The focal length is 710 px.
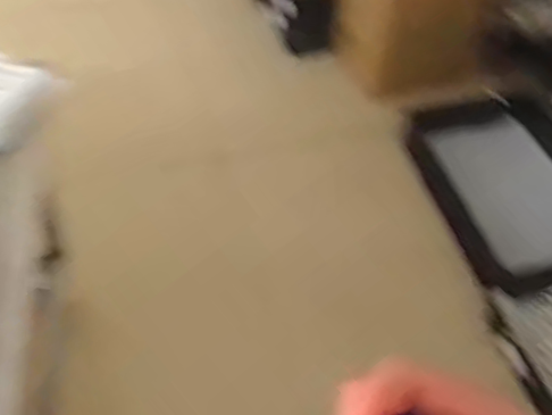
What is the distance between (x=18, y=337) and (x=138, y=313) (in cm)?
53.2

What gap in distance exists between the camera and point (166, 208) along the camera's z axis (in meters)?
1.426

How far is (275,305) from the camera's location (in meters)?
1.425

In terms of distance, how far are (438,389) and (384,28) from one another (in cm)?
194.6

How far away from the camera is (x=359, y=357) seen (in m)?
1.406

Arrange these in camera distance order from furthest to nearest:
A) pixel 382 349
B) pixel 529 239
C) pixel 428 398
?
pixel 529 239 → pixel 382 349 → pixel 428 398

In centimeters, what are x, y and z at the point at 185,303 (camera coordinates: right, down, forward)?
(-18.0, 19.0, 143.9)

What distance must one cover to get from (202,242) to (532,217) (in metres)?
0.883

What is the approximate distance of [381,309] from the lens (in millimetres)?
1390

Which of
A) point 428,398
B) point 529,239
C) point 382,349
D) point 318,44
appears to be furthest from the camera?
point 318,44

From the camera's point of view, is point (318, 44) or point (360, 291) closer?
point (360, 291)

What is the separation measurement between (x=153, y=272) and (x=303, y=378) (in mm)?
365

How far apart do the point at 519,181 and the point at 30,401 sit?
1313 millimetres

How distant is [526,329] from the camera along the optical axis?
5.313ft

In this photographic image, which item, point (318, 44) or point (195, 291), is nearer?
point (195, 291)

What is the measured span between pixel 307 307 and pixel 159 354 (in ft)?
1.022

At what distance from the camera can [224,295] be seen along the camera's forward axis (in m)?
1.434

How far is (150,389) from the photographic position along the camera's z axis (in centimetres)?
144.5

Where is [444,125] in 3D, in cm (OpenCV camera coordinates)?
(51.1, -24.8, 212.0)

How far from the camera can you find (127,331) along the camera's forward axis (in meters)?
1.440

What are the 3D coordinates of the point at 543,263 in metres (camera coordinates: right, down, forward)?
(0.675, 0.139, 1.780)

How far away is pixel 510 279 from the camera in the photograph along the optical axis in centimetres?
171.9
